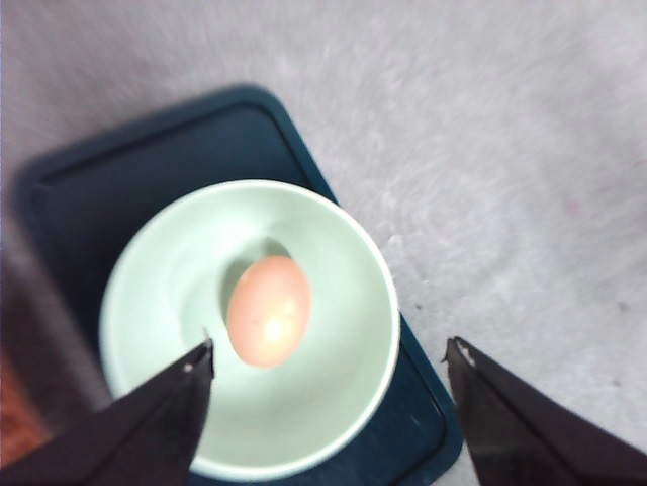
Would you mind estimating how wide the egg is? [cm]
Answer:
4.4
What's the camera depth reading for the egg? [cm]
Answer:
25.5
